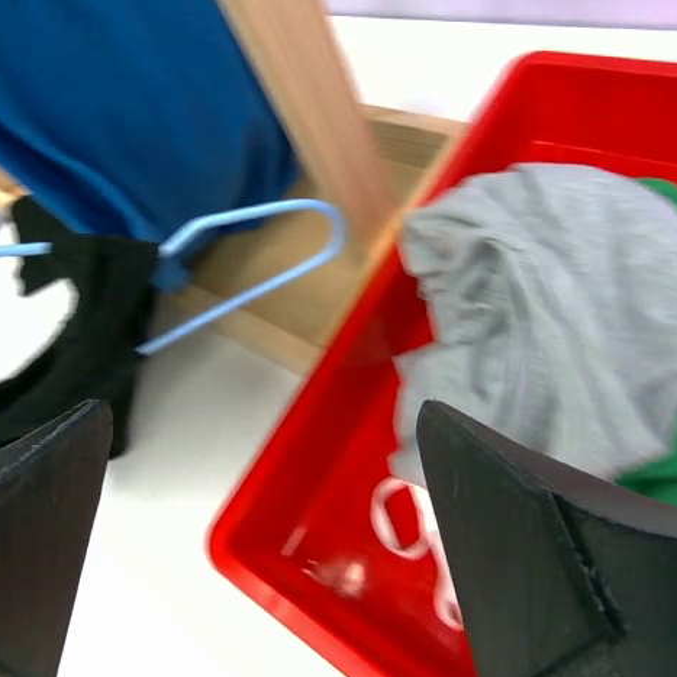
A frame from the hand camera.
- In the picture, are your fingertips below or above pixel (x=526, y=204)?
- The fingertips appear below pixel (x=526, y=204) in the picture.
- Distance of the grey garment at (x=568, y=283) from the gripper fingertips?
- Distance is 19 cm.
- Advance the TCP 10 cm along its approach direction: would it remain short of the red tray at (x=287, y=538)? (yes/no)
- No.
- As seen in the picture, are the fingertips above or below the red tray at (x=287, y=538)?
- In the picture, the fingertips are above the red tray at (x=287, y=538).
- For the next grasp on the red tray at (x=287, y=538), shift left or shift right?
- Right!
